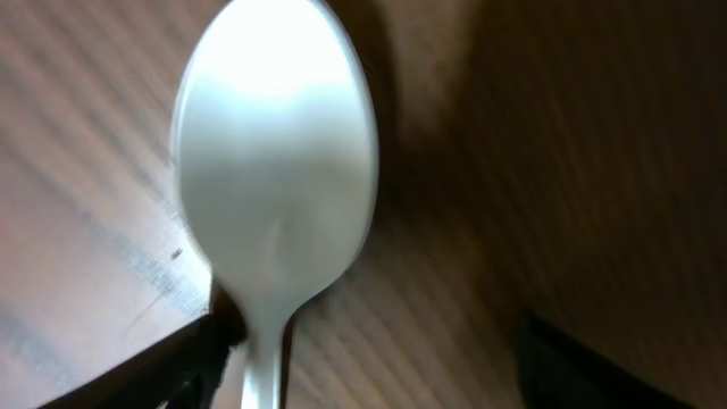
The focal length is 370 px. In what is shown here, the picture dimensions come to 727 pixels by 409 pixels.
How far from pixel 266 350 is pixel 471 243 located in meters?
0.058

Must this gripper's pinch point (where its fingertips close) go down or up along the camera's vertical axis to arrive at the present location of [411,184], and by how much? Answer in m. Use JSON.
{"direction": "up", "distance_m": 0.038}

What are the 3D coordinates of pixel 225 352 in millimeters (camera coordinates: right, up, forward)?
(-37, -39, 97)

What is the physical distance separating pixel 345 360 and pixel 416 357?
1.9 centimetres

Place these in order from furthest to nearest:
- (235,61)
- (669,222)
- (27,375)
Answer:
(27,375)
(669,222)
(235,61)

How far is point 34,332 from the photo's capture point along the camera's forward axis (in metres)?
0.097

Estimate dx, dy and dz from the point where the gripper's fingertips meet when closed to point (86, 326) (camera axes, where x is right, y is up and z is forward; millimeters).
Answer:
(-73, 2, 1)

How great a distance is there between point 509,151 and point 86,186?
92 mm

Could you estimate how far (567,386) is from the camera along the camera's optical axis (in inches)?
2.80

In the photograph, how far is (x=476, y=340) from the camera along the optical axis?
0.316ft

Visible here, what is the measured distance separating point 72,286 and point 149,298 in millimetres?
19

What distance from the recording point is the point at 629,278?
0.089 m

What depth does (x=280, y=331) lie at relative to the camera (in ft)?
0.296

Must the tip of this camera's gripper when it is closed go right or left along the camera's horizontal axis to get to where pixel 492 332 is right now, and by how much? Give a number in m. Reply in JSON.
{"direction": "right", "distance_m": 0.033}

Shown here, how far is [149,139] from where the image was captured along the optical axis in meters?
0.076

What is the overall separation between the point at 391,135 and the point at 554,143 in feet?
0.111

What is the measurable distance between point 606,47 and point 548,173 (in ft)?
0.085

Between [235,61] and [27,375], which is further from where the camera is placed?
[27,375]

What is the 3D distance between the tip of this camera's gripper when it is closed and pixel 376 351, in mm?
7

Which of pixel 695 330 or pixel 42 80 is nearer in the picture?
pixel 42 80

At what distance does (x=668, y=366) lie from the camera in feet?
0.326

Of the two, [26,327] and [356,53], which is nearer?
[356,53]

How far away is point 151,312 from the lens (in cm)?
9.4

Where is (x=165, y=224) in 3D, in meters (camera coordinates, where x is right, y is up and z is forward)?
(-0.046, -0.004, 0.084)

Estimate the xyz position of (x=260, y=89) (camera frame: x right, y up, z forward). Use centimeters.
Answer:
(-1.9, 2.0, 6.4)

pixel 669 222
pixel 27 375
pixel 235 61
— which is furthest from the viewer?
pixel 27 375

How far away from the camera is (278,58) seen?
0.062 m
